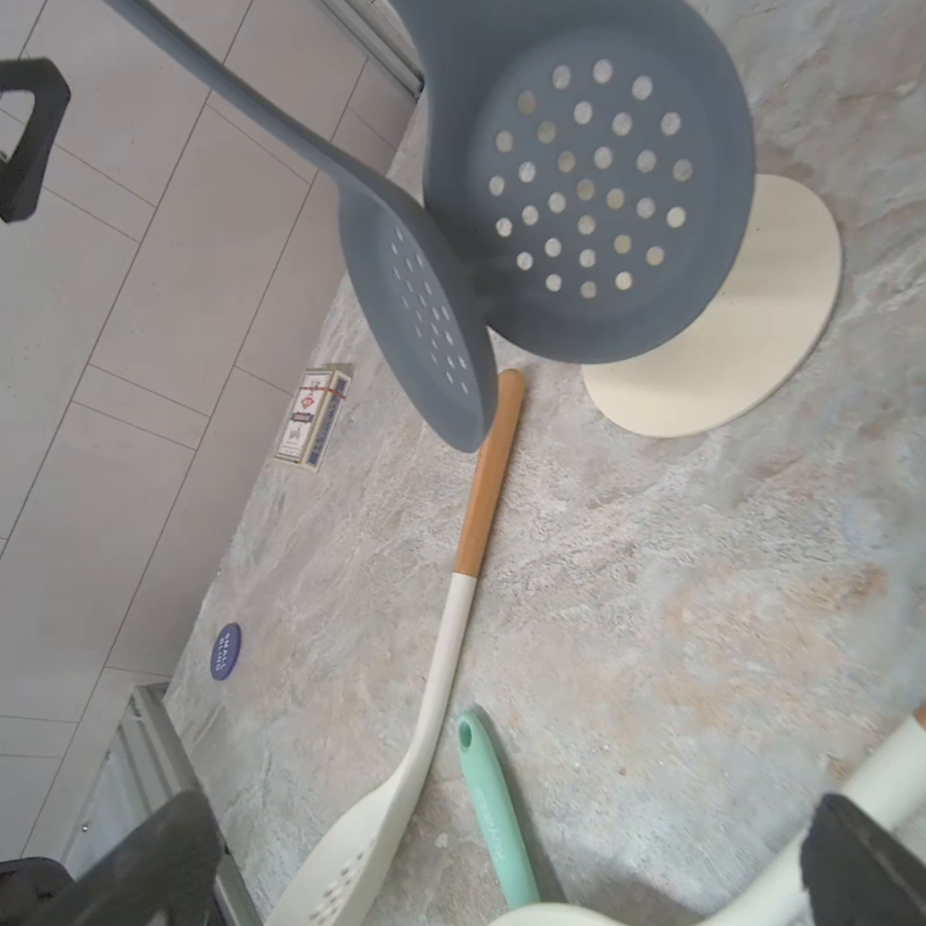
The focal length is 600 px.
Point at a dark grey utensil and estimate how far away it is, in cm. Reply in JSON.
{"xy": [588, 164], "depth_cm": 20.1}
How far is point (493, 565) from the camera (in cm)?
36.9
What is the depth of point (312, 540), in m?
0.531
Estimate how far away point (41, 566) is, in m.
0.616
